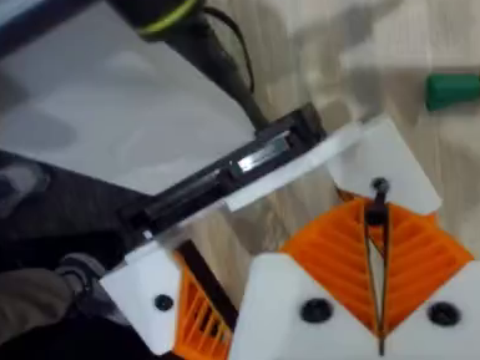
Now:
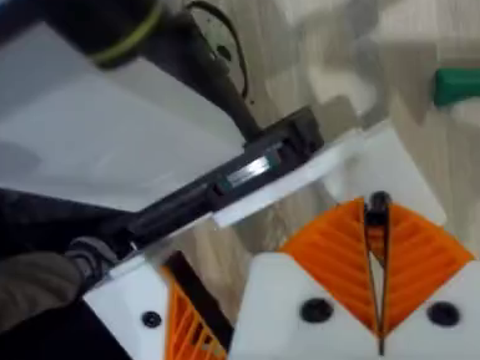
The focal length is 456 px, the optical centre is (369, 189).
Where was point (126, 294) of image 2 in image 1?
[140, 278]
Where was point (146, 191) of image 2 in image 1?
[162, 175]
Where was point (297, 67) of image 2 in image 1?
[296, 73]
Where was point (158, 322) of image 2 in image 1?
[170, 305]
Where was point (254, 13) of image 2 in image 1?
[256, 23]
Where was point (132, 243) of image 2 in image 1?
[147, 231]
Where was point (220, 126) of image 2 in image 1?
[232, 114]
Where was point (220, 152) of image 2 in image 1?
[231, 140]
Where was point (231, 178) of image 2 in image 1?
[242, 164]
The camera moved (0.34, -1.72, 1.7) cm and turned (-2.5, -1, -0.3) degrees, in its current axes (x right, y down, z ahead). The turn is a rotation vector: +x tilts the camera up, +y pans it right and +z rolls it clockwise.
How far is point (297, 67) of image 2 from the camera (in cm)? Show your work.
Same point in image 1: (296, 73)
Lens distortion: small
With the camera's turn undone = (296, 73) rotated by (2.5, 1, 0.3) degrees = (304, 52)
Parallax in y = 52 - 67 = -15 px
Pixels from centre = 52 - 189 = -137 px
Depth = (focal length * move down - pixels from centre * move ahead) / parallax = (456 * (-1.72) - (-137) * 1.7) / (-15) = (-784.32 - (-232.9)) / (-15) = -551.42 / (-15) = 36.8 cm
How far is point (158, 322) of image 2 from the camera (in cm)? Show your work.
Same point in image 1: (170, 305)
Lens distortion: small
With the camera's turn undone = (170, 305) rotated by (2.5, 1, 0.3) degrees = (181, 282)
Parallax in y = 282 - 322 = -40 px
Pixels from centre = 282 - 189 = 93 px
Depth = (focal length * move down - pixels from centre * move ahead) / parallax = (456 * (-1.72) - 93 * 1.7) / (-40) = (-784.32 - 158.1) / (-40) = -942.42 / (-40) = 23.6 cm
